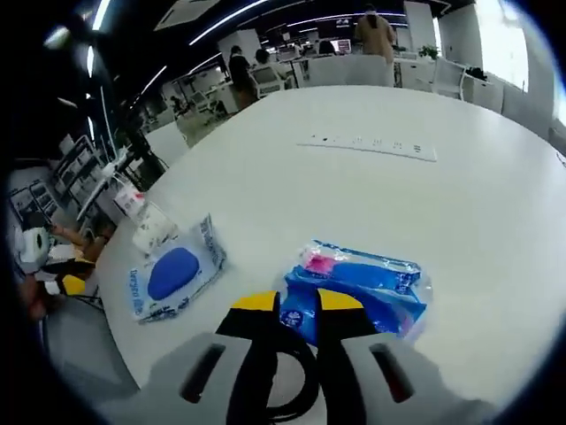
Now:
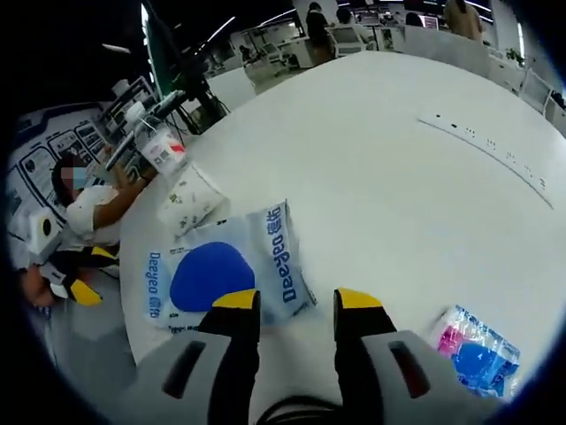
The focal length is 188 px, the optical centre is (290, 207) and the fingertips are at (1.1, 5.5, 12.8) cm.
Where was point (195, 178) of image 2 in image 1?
[155, 212]
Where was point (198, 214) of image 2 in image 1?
[160, 237]
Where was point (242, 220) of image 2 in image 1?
[187, 233]
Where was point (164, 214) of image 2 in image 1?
[137, 239]
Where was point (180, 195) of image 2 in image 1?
[147, 224]
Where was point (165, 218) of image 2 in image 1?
[139, 241]
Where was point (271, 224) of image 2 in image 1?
[203, 229]
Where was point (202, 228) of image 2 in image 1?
[164, 244]
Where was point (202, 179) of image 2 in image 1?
[160, 212]
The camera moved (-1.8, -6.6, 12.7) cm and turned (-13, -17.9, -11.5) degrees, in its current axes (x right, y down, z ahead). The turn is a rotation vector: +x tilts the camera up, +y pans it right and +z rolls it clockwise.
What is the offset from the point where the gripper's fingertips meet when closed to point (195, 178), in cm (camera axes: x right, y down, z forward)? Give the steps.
In image 1: (155, 212)
Lens distortion: too large to triangulate
Depth by eye ≈ 19.7 cm
Right of the camera ≈ -11.2 cm
Down from the camera ≈ -3.4 cm
Offset = (right, down, depth) - fingertips = (-11.2, -3.4, 19.7) - (1.1, 5.5, 12.8) = (-12.3, -8.9, 6.9) cm
Between the fingers? no
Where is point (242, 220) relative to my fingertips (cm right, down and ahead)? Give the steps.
In image 1: (187, 233)
Lens distortion: noticeable, but triangulation still works here
With the camera's turn undone = (187, 233) rotated by (13, 17.9, 11.5) degrees = (255, 176)
Parallax in y = 176 - 220 = -44 px
Pixels from centre = 176 - 207 = -31 px
Depth = (focal length * move down - pixels from centre * move ahead) / parallax = (188 * (-6.6) - (-31) * 12.7) / (-44) = (-1240.8 - (-393.7)) / (-44) = -847.1 / (-44) = 19.3 cm
Right of the camera ≈ -5.1 cm
Down from the camera ≈ 1.4 cm
Offset = (right, down, depth) - fingertips = (-5.1, 1.4, 19.3) - (1.1, 5.5, 12.8) = (-6.2, -4.1, 6.5) cm
Between the fingers? no
